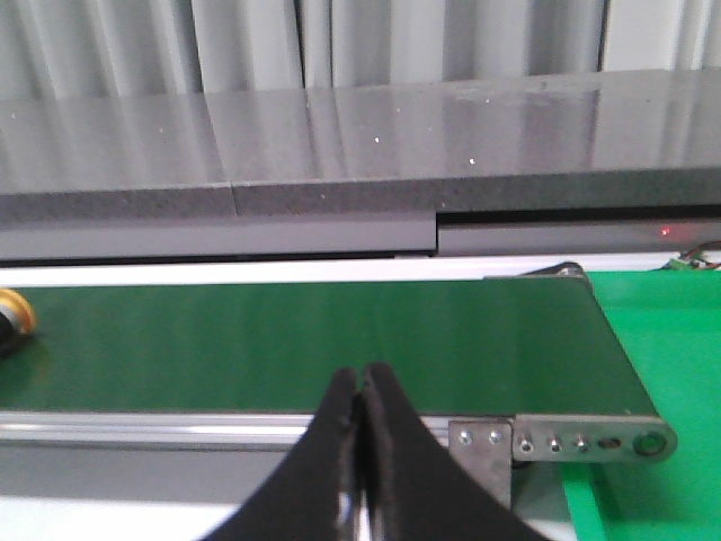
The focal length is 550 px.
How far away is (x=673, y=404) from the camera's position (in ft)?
1.276

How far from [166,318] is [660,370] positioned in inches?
14.82

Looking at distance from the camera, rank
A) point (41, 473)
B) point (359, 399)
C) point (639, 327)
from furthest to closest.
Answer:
point (639, 327), point (41, 473), point (359, 399)

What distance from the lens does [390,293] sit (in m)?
0.423

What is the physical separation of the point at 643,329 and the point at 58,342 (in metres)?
0.462

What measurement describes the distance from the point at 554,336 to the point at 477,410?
89mm

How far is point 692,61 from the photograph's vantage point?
3.489ft

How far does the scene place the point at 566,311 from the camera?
0.382 m

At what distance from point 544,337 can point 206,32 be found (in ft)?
3.076

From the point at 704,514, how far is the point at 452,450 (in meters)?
0.145

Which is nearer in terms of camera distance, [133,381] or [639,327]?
[133,381]

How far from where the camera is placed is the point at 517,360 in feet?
1.108

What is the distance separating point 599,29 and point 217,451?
1043 millimetres

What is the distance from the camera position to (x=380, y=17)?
1.040m

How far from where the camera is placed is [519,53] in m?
1.063

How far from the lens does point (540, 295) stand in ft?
1.320

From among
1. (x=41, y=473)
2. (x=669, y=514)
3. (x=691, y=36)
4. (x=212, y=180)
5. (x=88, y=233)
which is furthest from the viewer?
(x=691, y=36)

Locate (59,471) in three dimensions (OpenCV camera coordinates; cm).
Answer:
(-21.2, 14.8, 38.6)

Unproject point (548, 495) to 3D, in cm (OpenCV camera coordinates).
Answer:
(11.0, 14.2, 33.4)

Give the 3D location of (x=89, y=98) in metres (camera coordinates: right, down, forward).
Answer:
(-0.585, -0.340, 1.182)

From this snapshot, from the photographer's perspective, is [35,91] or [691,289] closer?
[691,289]

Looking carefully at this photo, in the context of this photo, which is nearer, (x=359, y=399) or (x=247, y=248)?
(x=359, y=399)

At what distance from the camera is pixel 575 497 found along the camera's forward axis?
0.954 ft
